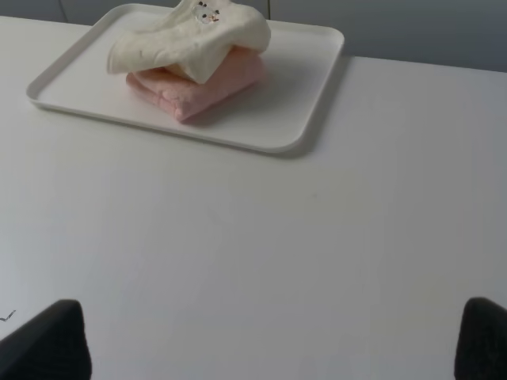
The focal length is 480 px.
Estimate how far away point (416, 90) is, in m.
0.591
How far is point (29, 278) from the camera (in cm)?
43.2
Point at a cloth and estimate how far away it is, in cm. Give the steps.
Pixel: (192, 39)
Edge pixels: (116, 41), (269, 41)
Apparent span = 269 − 116 = 153 px
Real span ≈ 17.6 cm
Distance from the camera = focal length × real span / apparent span = 480 × 17.6 / 153 = 55.2 cm
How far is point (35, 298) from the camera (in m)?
0.420
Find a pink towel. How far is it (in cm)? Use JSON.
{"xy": [184, 98], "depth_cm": 54.3}
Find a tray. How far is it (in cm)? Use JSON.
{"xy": [266, 119], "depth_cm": 56.9}
